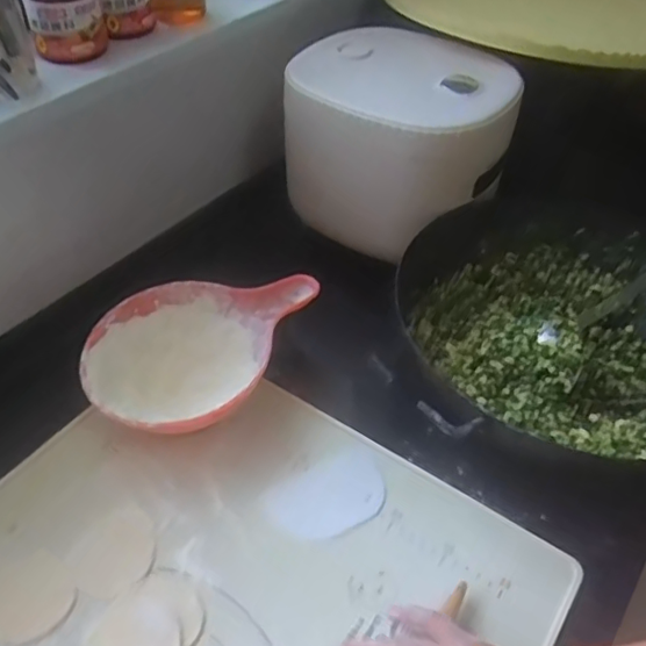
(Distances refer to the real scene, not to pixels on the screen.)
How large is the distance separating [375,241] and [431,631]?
42.3cm

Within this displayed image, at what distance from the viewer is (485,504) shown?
56.2cm

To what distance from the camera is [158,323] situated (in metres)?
0.656

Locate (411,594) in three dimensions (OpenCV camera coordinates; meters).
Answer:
(0.070, 0.212, 0.512)

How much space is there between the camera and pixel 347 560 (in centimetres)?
53.0

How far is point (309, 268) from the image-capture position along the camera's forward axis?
2.919 feet

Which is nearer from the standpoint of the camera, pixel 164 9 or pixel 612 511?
pixel 612 511

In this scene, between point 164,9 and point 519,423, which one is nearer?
point 519,423

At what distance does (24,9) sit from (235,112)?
26.2 centimetres

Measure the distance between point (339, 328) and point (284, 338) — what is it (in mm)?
79

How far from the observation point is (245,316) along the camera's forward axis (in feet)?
2.133

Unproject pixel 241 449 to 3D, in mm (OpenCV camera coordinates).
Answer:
(-75, 116, 602)

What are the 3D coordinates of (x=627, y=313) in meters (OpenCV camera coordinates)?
(0.324, -0.011, 0.696)

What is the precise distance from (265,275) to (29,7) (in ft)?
1.352

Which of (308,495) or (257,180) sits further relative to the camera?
(257,180)

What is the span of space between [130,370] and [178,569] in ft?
0.637

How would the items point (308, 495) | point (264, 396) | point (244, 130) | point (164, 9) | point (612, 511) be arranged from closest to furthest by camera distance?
1. point (612, 511)
2. point (308, 495)
3. point (264, 396)
4. point (164, 9)
5. point (244, 130)

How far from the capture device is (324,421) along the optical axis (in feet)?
2.031

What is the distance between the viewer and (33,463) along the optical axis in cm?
57.2

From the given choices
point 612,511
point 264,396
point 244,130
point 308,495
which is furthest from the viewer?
point 244,130

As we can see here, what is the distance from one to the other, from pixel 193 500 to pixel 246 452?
65mm

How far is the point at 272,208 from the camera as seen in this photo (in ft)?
2.828

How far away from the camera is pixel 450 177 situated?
2.206ft
